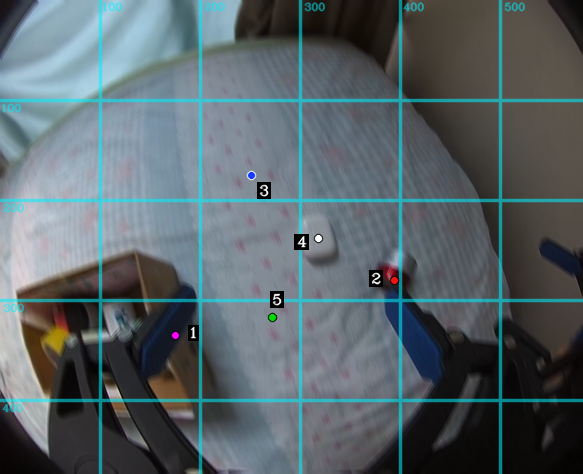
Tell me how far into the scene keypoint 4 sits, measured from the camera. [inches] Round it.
11 in.
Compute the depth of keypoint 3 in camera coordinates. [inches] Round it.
13 in.
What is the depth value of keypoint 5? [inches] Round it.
11 in.
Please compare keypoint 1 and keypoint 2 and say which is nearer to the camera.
Keypoint 1.
